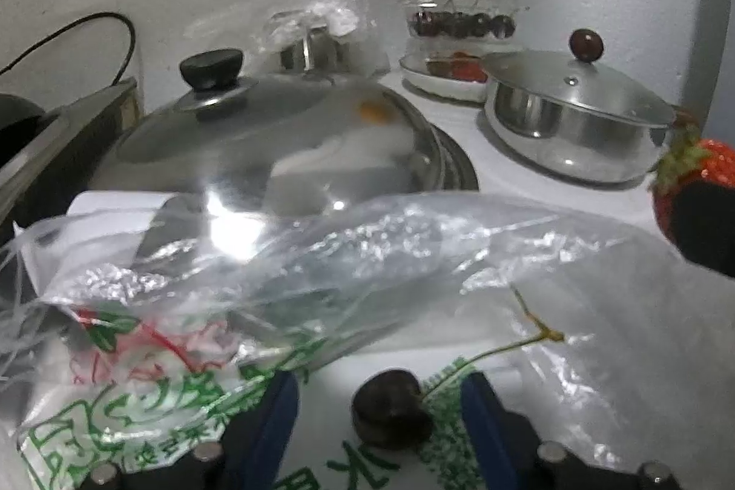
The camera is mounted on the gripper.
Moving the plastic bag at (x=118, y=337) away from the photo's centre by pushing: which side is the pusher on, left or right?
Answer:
right
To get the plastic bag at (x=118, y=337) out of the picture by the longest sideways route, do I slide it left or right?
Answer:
right
